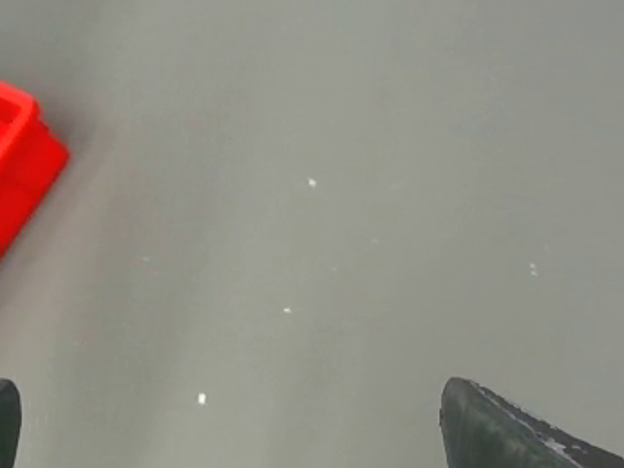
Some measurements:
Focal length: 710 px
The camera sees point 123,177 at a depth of 64.7 cm.
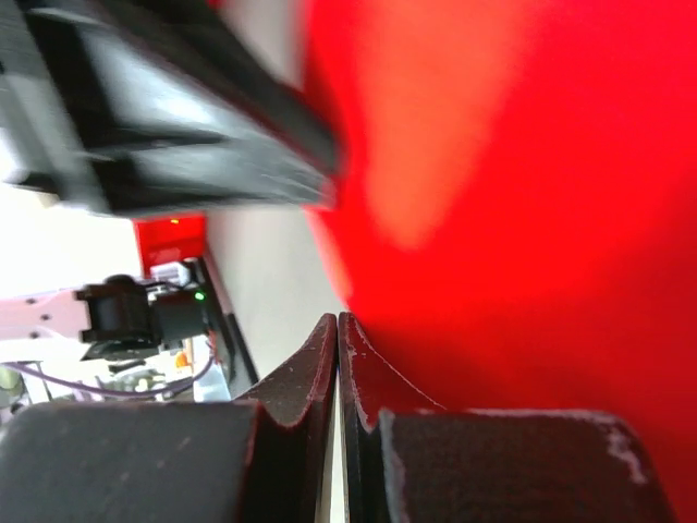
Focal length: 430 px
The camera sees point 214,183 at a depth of 15.2 cm.
